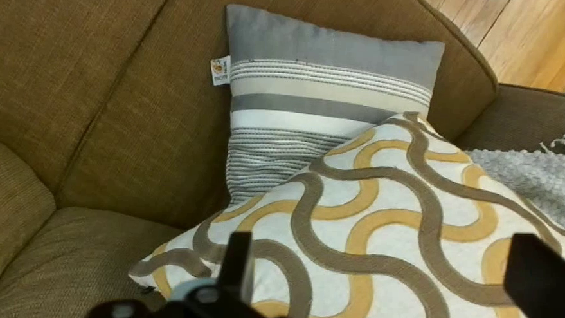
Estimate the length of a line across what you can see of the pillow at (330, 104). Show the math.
Actual size: about 31.5 cm
Edges: (231, 104), (429, 105)
Size in pixels = sqrt((429 - 231)^2 + (105 - 104)^2) = 198 px
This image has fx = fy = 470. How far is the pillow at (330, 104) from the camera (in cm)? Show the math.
Distance from the camera = focal length * actual size / size in pixels = 470 * 31.5 / 198 = 74.8 cm
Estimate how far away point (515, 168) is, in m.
0.71
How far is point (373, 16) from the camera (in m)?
0.76
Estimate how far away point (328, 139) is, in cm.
68.9
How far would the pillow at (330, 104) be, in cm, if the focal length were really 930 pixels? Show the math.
Distance from the camera = focal length * actual size / size in pixels = 930 * 31.5 / 198 = 148.0 cm
